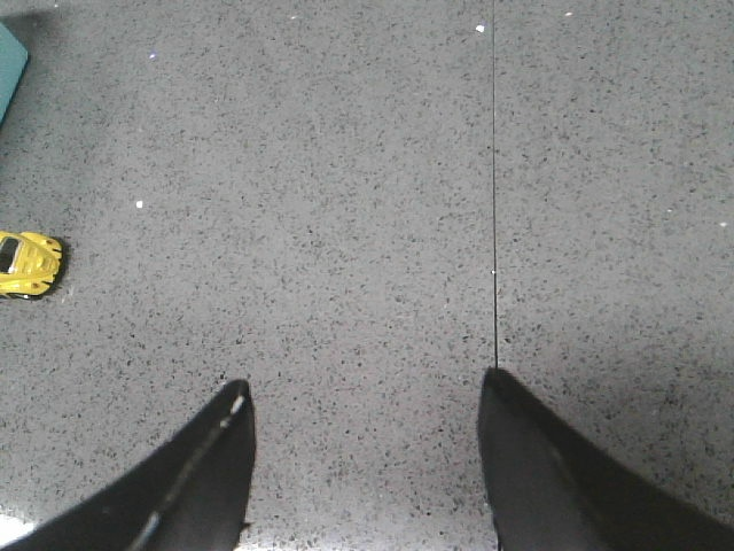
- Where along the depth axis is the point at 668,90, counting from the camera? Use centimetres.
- 34.7 cm.
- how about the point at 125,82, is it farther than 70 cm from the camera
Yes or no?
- No.
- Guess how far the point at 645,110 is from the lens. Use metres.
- 0.346 m.
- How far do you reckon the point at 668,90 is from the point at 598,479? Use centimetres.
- 34.1 cm.
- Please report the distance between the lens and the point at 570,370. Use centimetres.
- 30.1 cm.
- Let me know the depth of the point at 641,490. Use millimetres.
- 72 mm.
